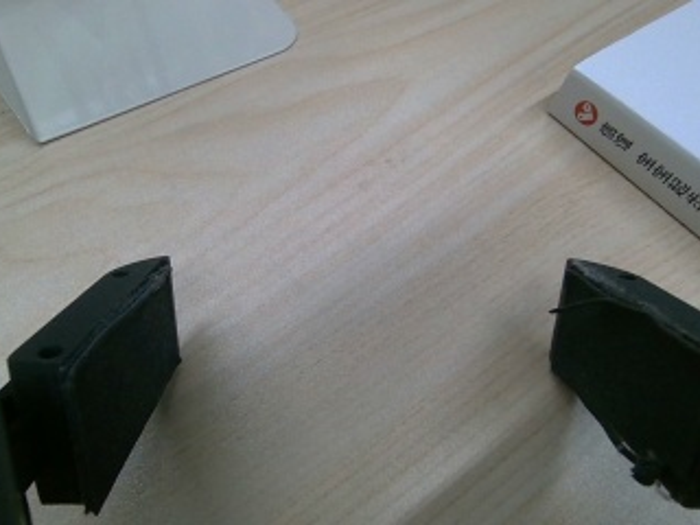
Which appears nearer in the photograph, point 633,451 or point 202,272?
point 633,451

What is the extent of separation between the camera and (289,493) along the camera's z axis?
8.9 centimetres

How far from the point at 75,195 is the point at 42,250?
17mm

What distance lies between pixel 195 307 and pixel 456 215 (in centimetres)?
6.6

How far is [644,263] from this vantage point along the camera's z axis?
115 millimetres

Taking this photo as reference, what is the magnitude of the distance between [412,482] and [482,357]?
0.03 meters

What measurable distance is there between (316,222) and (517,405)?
2.40 inches

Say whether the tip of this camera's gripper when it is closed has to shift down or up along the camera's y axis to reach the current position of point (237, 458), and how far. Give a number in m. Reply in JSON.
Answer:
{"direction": "down", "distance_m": 0.031}

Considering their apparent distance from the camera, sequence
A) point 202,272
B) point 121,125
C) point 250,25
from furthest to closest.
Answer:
point 250,25, point 121,125, point 202,272

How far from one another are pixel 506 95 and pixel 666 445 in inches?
4.08

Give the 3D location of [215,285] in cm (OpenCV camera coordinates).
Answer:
(-3.1, 0.5, 10.8)

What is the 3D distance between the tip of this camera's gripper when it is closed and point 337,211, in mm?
22

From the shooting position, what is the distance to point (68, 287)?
0.11m

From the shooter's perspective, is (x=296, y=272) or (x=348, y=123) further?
(x=348, y=123)

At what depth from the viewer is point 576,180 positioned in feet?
0.41

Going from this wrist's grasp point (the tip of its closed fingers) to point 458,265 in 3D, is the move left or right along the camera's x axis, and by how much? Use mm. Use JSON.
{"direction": "right", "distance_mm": 22}

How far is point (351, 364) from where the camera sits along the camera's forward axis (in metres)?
0.10

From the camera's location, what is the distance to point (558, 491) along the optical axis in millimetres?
91

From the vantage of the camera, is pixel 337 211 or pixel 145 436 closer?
pixel 145 436

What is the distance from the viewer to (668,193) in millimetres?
119

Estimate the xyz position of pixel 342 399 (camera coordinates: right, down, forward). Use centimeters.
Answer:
(-0.2, 2.8, 9.7)

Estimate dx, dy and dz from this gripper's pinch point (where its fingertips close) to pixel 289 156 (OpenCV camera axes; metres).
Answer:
(-0.020, -0.036, 0.013)

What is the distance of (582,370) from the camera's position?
8.5cm

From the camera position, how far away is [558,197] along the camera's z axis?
123 mm

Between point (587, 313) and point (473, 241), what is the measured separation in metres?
0.04

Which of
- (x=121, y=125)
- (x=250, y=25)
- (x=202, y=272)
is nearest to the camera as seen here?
(x=202, y=272)

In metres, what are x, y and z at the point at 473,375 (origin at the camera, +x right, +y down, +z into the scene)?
(0.026, 0.024, 0.101)
